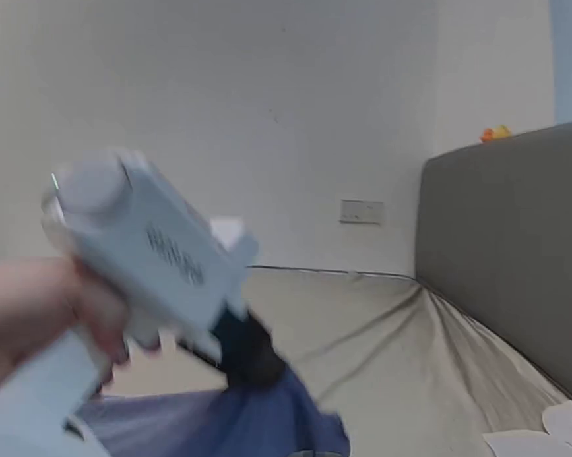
Query: What's the camera's distance to point (540, 181) in centimetres? Just the number.
Result: 66
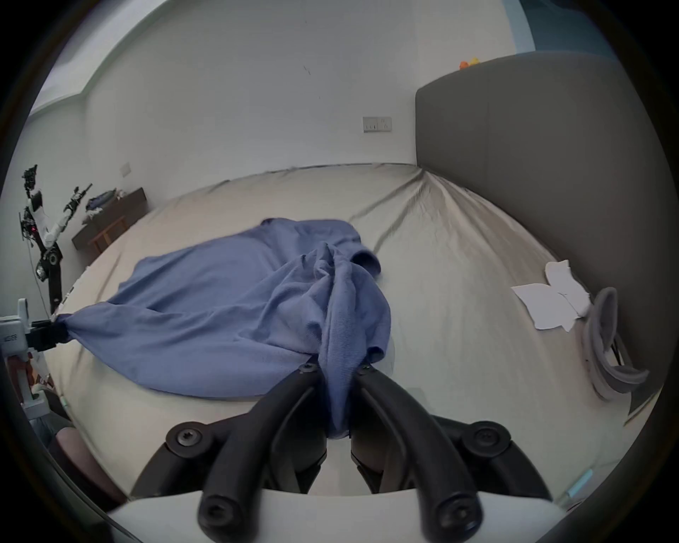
Query: What's the camera's distance to point (217, 380) in centimetres? Just the number.
Result: 15
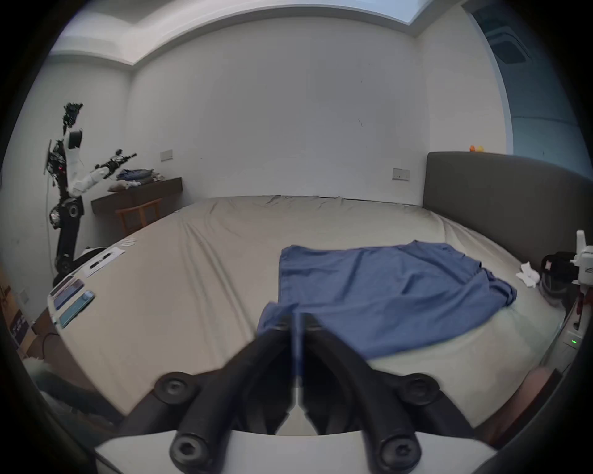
Query: What's the camera's distance to point (273, 184) in centimetres? Just the number.
Result: 139
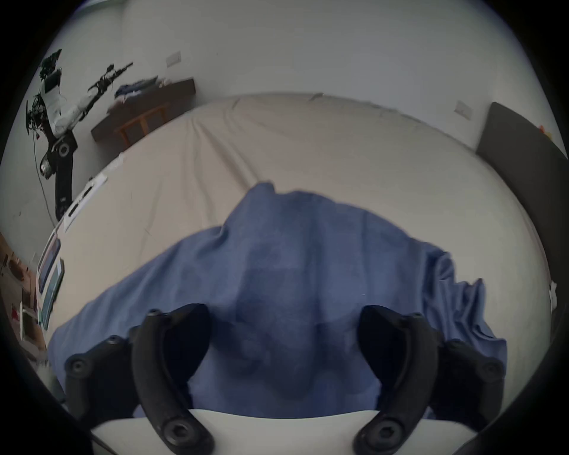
Query: What's the camera's distance to point (313, 132) in centimetres? Just the number.
Result: 35
